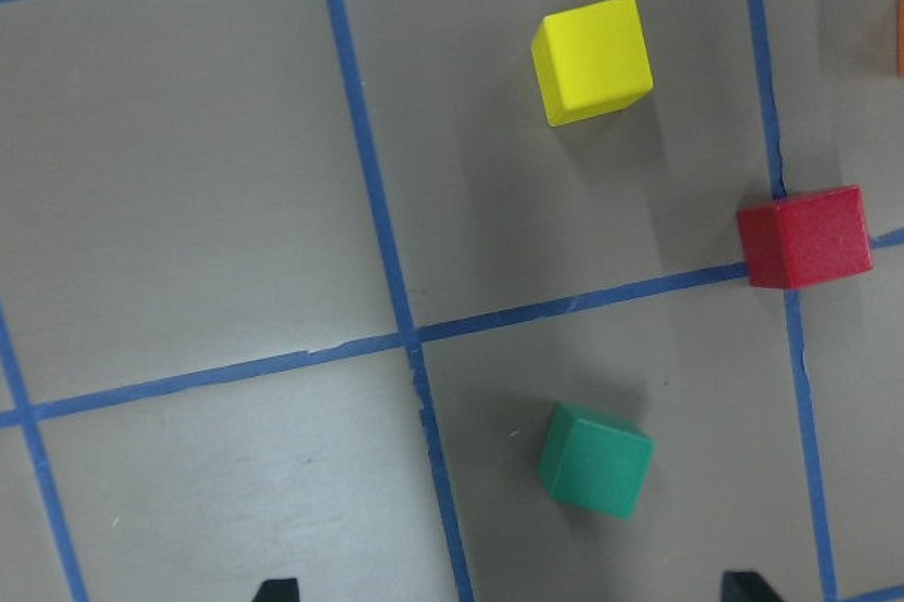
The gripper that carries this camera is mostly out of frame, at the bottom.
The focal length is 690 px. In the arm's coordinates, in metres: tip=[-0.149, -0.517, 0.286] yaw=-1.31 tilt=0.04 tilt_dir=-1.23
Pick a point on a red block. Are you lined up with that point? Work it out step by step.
Red block: pixel (806, 240)
Going straight down, the gripper lands at: (455, 390)
Offset right in the picture ≈ 0.194 m
Offset up in the picture ≈ 0.089 m
Picture right, in the arm's axes = (cos(yaw), sin(yaw)) = (cos(-1.31), sin(-1.31)) = (0.258, -0.966)
Picture up, in the arm's axes = (-sin(yaw), cos(yaw)) = (0.966, 0.258)
Move = offset right × picture right + offset up × picture up = 0.194 × (0.258, -0.966) + 0.089 × (0.966, 0.258) = (0.136, -0.164) m
Goal = tip + move = (-0.149, -0.517) + (0.136, -0.164) = (-0.013, -0.681) m
Distance to move = √(0.136² + (-0.164)²) = 0.213 m
Lined up (within 0.02 m)? 0.213 ≥ 0.02, so no
